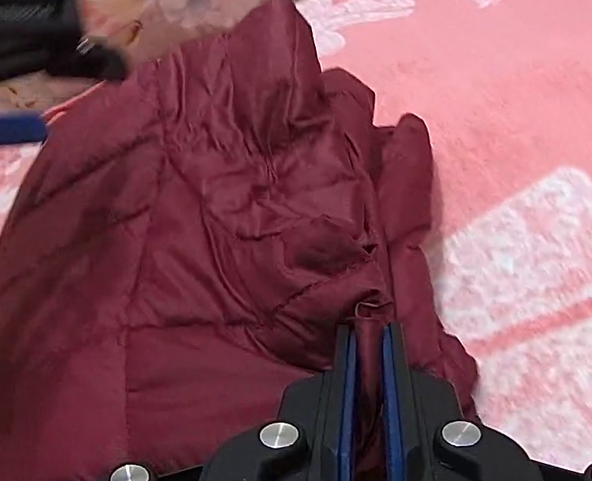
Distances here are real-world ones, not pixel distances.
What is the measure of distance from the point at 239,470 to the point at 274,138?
6.18 inches

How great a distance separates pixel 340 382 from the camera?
0.322ft

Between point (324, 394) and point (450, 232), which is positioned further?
point (450, 232)

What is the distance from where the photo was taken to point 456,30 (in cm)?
48.3

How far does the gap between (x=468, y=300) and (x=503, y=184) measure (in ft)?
0.282

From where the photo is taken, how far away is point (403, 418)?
3.32 inches

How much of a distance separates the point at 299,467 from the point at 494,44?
0.455 m

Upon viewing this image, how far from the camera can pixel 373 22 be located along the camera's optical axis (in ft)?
1.974

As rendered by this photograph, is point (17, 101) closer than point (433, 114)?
No

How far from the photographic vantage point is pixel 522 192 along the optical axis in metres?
0.250

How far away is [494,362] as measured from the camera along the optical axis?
18.5 cm

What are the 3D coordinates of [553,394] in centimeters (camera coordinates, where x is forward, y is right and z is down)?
(16.1, 9.8, 6.2)

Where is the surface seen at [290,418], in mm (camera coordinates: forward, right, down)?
(89, -2, 34)

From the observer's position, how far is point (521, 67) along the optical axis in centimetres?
36.1

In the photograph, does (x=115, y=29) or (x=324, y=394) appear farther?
(x=115, y=29)

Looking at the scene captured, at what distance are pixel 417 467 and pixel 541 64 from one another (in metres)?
0.383

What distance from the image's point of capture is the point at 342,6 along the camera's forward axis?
70.4 centimetres
